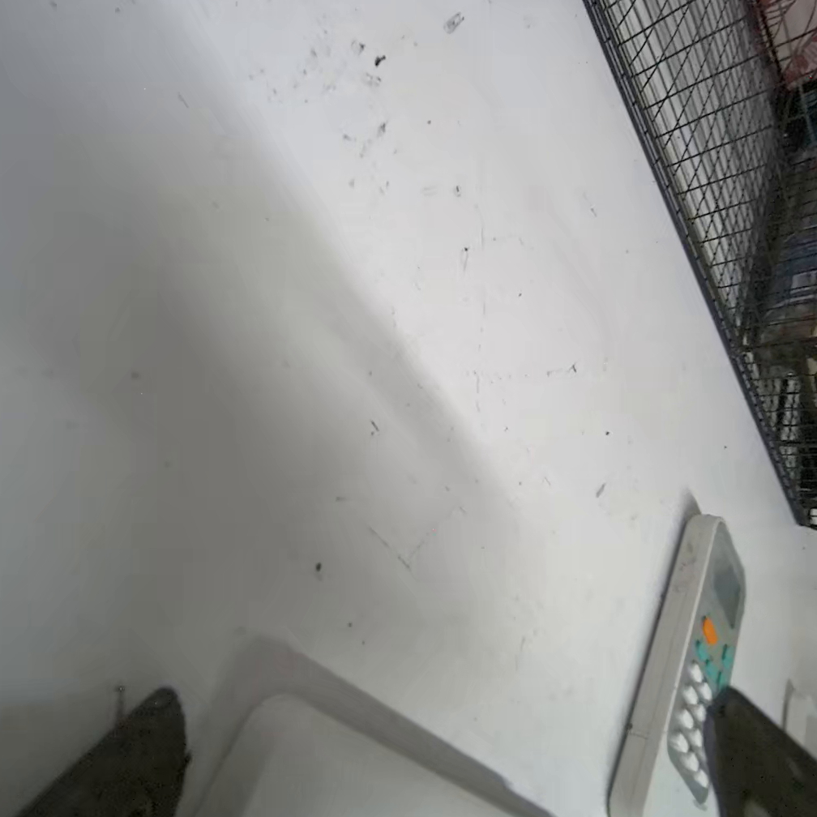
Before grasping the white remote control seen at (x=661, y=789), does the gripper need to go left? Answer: no
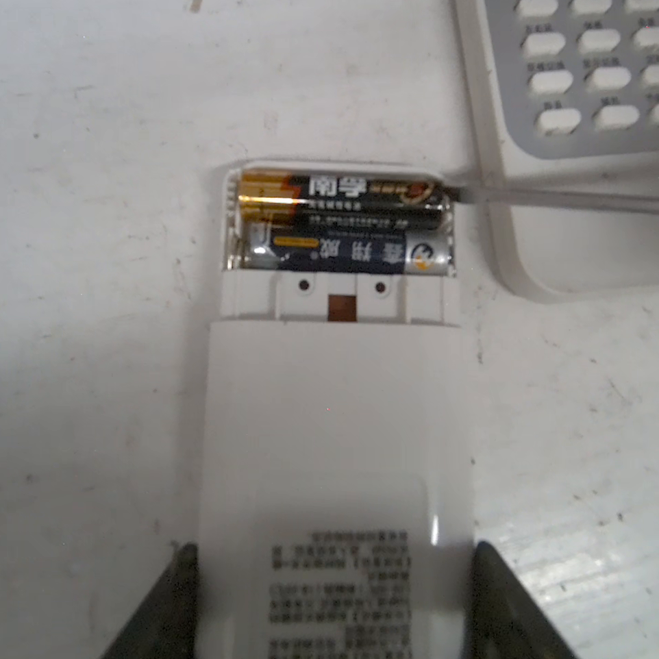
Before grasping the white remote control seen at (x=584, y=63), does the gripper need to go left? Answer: no
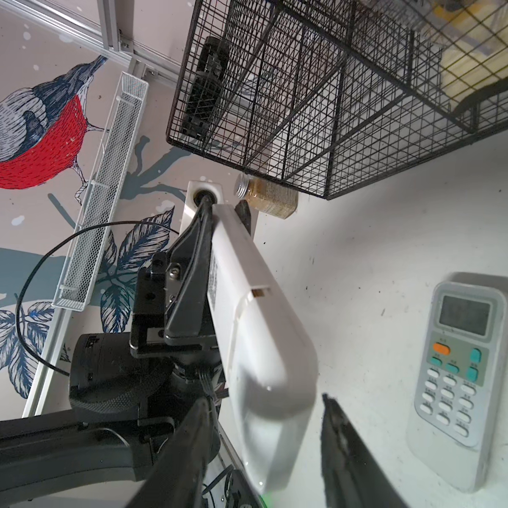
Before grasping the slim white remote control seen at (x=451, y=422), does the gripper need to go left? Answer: no
